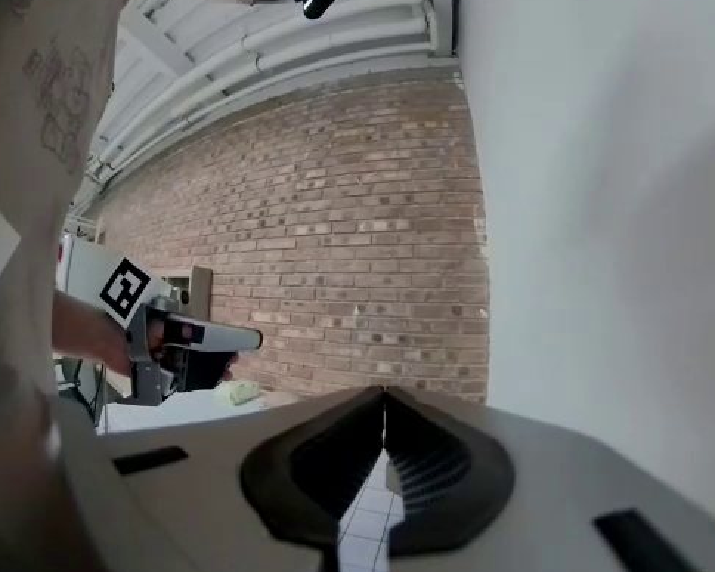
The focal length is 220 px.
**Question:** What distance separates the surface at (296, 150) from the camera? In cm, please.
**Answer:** 112.3 cm

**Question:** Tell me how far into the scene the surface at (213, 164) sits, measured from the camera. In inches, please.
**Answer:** 53.0 in

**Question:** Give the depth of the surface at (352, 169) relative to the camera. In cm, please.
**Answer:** 100.1 cm

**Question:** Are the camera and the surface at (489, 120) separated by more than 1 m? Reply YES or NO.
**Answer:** NO

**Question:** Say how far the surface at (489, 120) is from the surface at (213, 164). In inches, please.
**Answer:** 66.5 in

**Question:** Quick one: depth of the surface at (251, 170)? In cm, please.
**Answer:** 120.6 cm

